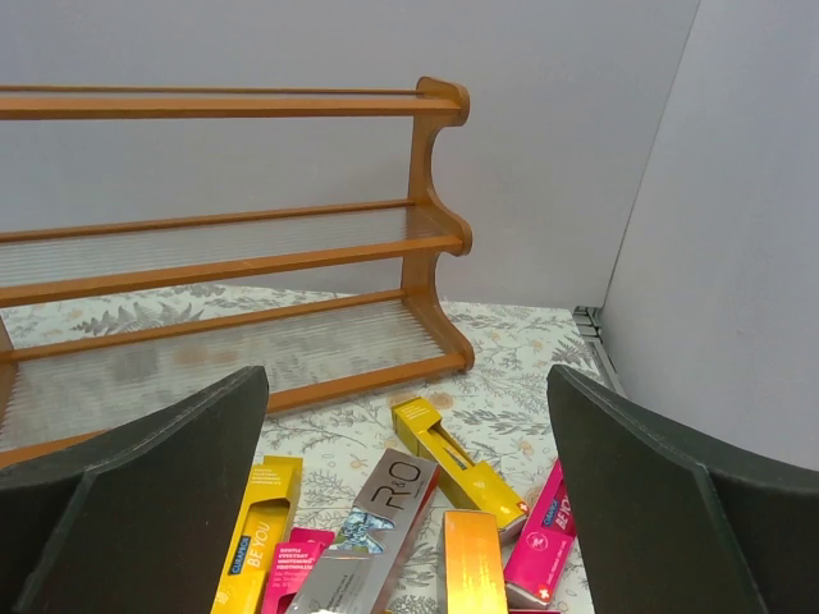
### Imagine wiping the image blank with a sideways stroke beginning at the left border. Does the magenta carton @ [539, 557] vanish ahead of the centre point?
no

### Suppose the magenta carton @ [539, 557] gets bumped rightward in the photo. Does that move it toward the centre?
no

